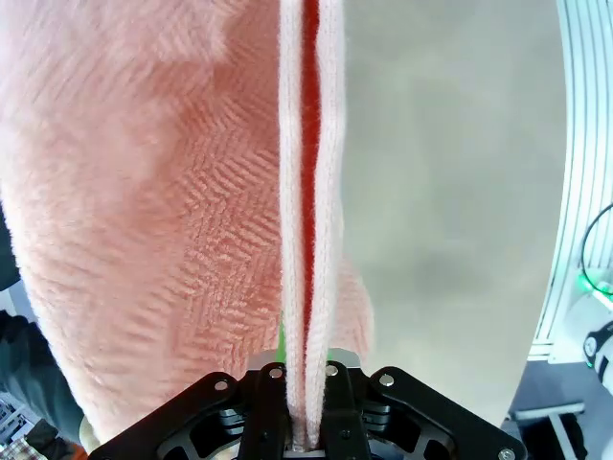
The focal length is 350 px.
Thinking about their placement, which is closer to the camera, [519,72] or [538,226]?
[519,72]

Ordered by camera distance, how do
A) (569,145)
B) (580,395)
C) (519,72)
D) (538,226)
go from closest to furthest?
1. (519,72)
2. (538,226)
3. (569,145)
4. (580,395)

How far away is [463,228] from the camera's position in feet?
1.533

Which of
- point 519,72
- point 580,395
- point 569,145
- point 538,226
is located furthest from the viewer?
point 580,395

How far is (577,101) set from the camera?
48.1 centimetres

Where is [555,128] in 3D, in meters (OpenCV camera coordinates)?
(0.357, -0.152, 0.390)

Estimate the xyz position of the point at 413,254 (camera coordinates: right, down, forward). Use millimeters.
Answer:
(159, 28, 495)

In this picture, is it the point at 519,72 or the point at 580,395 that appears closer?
the point at 519,72

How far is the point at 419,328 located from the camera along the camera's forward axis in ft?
1.733

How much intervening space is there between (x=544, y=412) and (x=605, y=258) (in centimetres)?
154.8

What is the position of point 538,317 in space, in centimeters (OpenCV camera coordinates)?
(38.8, 13.7, 47.6)

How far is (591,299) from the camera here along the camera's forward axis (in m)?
0.546

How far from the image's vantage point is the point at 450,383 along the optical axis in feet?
1.798

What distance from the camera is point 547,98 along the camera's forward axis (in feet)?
1.249

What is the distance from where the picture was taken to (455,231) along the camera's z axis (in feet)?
1.545

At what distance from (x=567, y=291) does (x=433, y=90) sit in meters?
0.533

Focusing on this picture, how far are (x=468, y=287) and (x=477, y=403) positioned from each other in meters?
0.259

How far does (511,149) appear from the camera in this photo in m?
0.417

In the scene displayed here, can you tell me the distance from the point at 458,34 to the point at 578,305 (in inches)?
23.57

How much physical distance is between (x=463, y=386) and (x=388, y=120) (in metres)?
0.474

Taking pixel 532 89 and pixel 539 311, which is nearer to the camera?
pixel 532 89

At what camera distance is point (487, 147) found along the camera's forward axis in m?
0.425

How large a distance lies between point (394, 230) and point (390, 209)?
0.032 meters
